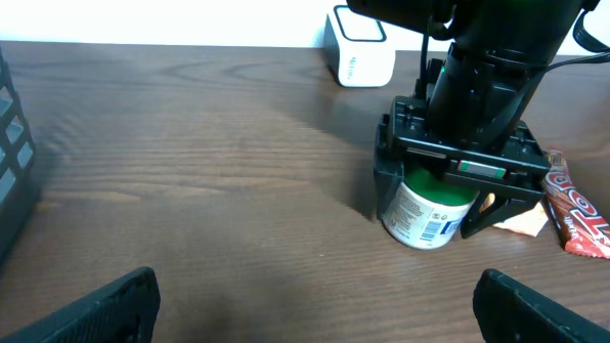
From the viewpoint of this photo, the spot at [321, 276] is 26.1 cm away.
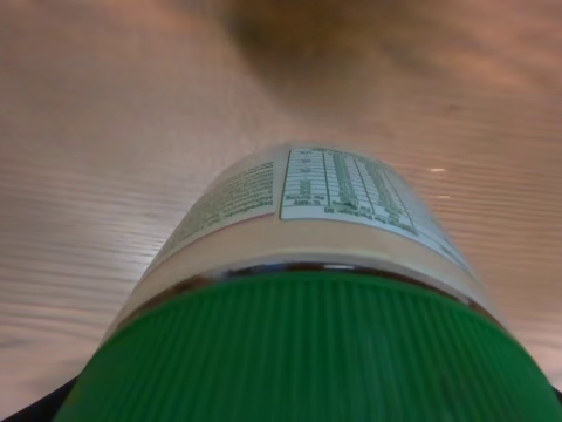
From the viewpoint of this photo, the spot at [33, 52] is 18.8 cm away.
